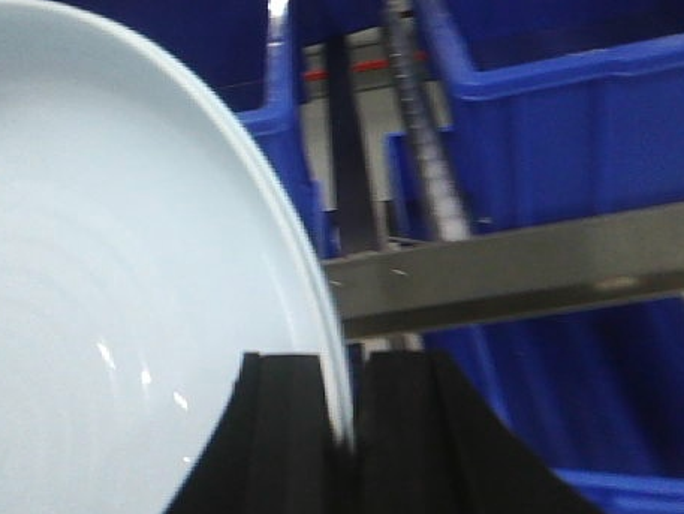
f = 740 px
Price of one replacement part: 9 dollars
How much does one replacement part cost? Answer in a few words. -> 9 dollars
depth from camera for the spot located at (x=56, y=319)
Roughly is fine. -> Approximately 16 centimeters
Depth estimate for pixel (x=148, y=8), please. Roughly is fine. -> Approximately 103 centimeters
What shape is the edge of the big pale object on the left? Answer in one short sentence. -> Its edge is smoothly curved, like part of a circle or oval.
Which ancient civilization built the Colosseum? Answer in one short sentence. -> The ancient Romans built the Colosseum.
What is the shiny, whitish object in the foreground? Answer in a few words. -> A white plate or dish
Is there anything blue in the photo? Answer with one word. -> Yes
